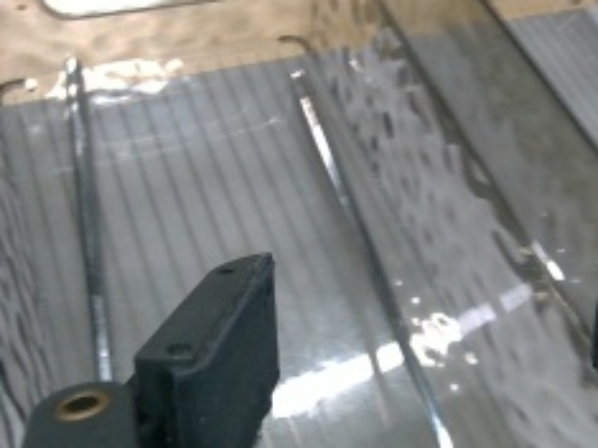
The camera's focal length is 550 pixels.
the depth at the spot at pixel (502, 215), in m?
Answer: 0.177 m
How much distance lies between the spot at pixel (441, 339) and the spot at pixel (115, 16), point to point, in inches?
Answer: 8.1 in
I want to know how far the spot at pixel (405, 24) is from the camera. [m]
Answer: 0.291 m
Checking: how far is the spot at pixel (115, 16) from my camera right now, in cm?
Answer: 27.4 cm
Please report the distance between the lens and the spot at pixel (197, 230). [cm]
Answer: 24.5 cm
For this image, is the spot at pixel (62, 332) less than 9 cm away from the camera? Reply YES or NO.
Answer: NO
